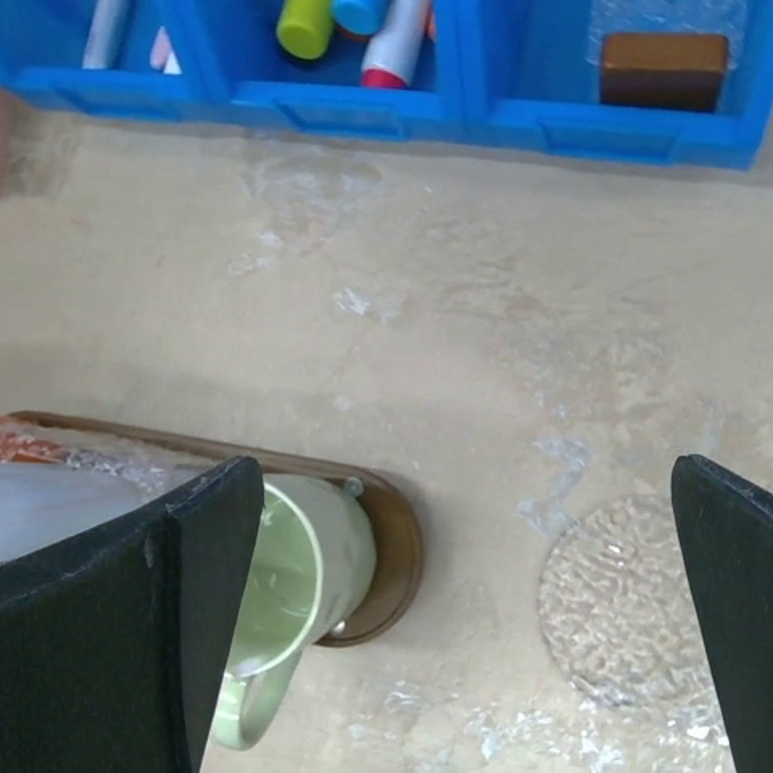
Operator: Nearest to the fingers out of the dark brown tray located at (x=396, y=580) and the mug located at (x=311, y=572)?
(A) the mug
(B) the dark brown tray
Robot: A
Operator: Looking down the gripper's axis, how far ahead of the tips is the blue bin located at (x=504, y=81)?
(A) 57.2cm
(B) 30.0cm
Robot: B
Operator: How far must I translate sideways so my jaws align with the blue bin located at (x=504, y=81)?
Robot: Right: 1.9cm
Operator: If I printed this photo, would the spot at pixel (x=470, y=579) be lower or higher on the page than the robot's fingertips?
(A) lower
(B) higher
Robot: A
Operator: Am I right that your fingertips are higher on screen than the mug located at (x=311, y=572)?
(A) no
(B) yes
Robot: B
